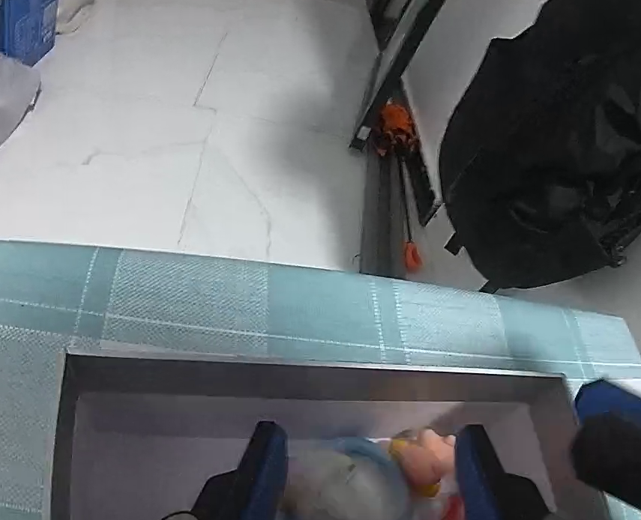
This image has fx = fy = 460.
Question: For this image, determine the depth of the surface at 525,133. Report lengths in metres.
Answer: 0.427

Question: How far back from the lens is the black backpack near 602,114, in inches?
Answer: 13.4

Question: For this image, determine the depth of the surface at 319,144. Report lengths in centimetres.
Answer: 106.0

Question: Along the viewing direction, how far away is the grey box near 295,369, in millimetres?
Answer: 132

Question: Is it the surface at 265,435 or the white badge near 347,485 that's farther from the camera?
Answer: white badge near 347,485

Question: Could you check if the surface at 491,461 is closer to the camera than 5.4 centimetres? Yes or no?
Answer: no

